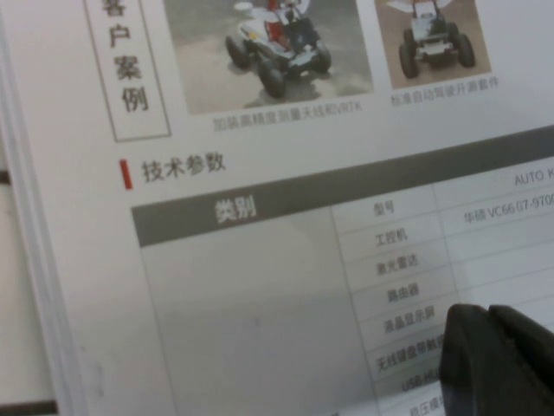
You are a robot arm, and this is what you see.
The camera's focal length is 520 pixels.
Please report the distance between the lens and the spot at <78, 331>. 4.2 inches
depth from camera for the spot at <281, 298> 4.7 inches
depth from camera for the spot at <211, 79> 4.7 inches
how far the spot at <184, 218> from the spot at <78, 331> 1.2 inches
